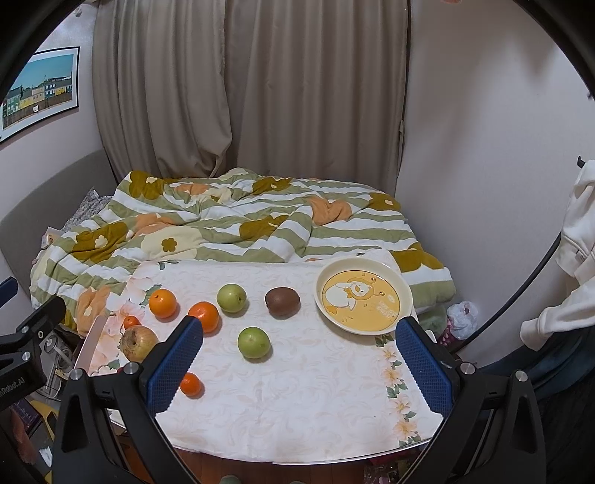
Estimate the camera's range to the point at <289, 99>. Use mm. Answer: About 1185 mm
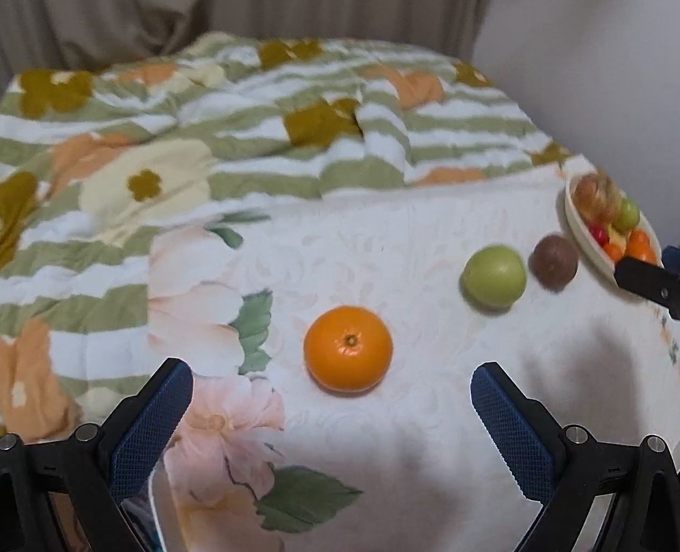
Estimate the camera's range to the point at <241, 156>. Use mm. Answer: About 604 mm
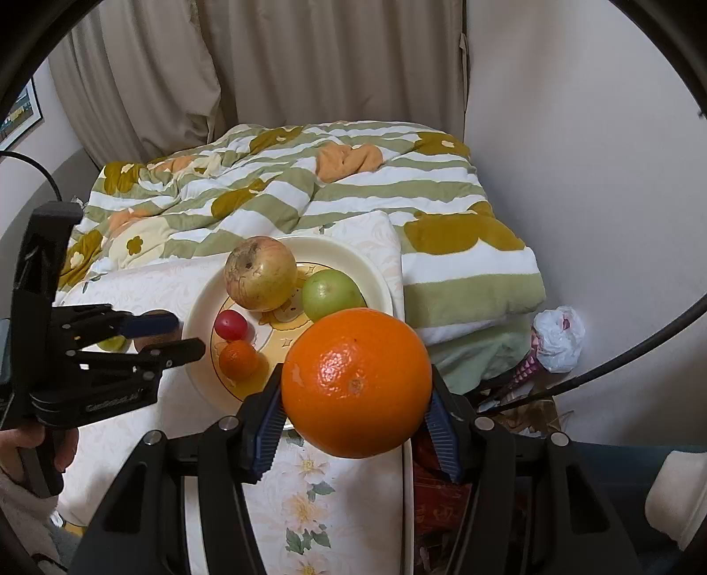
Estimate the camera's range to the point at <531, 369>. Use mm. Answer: About 595 mm
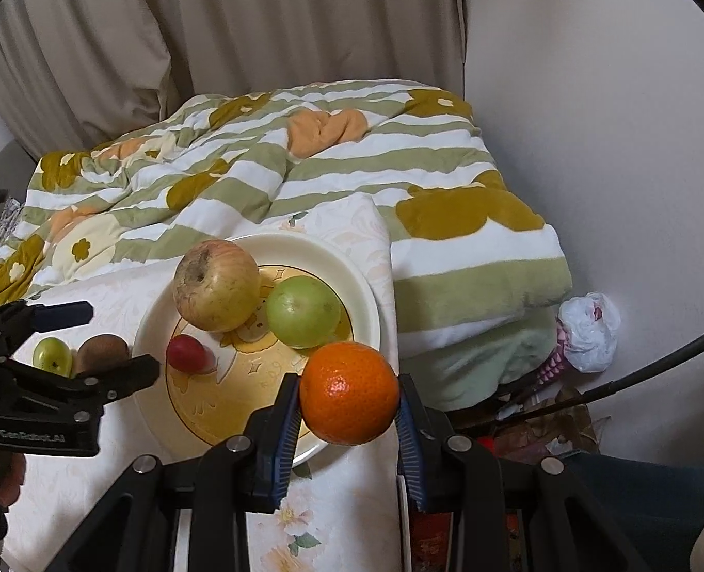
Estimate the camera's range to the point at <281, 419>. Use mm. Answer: About 82 mm
